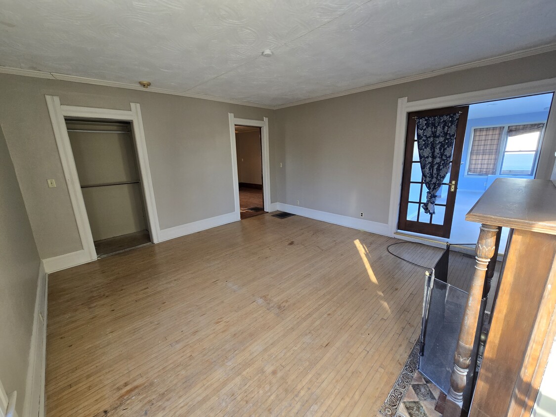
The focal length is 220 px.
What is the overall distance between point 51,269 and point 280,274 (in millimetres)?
3312

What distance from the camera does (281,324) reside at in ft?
6.82

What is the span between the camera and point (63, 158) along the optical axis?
10.1 feet

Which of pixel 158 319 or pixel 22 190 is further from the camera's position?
pixel 22 190

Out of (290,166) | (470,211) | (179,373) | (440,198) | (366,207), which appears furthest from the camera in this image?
(290,166)

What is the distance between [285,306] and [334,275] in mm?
877

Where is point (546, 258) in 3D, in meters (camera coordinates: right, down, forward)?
(1.06, 0.20, 0.86)

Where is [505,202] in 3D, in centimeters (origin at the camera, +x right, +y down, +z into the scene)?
(118, -3, 113)

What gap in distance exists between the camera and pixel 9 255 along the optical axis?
1.70m

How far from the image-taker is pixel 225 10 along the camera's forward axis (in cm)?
169

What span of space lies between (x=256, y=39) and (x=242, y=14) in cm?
42

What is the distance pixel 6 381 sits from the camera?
3.50 ft

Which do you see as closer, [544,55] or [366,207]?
[544,55]

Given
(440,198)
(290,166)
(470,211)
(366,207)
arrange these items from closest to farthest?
(470,211) < (440,198) < (366,207) < (290,166)

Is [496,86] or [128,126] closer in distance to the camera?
[496,86]

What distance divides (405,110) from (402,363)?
3.57 meters

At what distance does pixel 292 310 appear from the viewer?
2.27 metres

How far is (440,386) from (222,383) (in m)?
1.51

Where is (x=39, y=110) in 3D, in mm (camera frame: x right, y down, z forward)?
(-3116, -1283, 2846)

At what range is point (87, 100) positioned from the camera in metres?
3.14

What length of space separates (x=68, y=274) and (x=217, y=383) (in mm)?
2960

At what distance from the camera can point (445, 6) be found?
5.68 ft

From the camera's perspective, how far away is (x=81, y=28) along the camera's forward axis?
1874 millimetres
